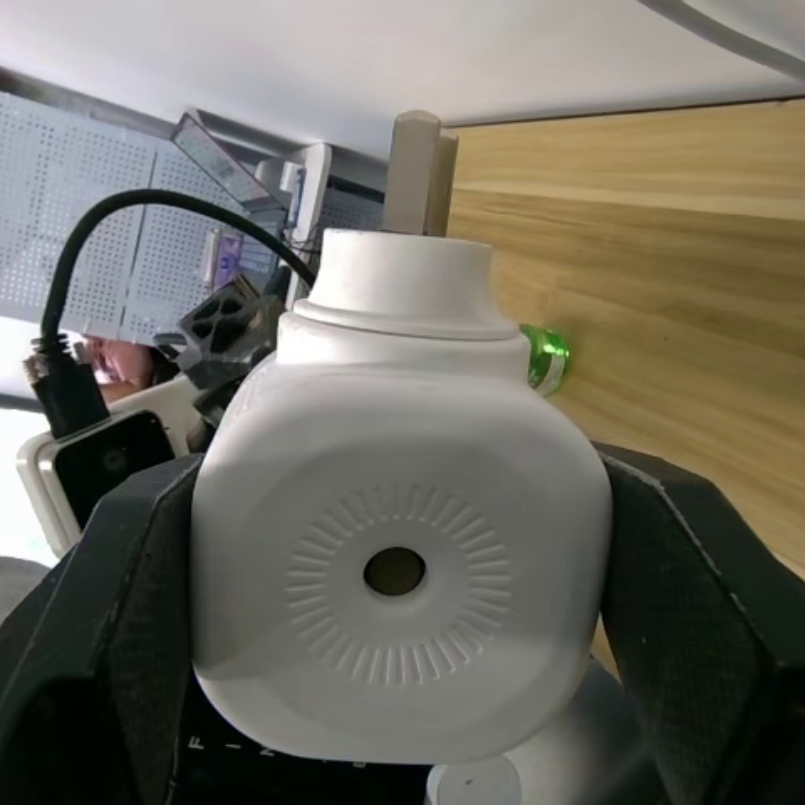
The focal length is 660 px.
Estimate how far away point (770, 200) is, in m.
0.33
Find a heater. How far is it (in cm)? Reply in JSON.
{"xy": [399, 552], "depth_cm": 8.8}
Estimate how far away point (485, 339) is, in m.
0.09
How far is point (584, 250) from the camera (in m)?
0.45
